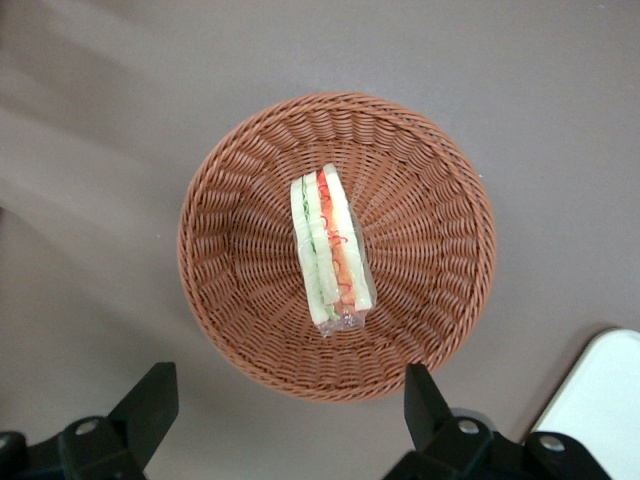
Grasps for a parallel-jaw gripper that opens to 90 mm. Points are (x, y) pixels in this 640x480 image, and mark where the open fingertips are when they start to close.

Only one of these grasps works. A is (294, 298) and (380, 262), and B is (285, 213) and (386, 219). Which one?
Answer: A

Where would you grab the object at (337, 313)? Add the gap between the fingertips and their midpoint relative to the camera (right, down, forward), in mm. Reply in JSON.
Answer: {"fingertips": [[285, 262], [391, 286]], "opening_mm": 87, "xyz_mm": [13, 23, 311]}

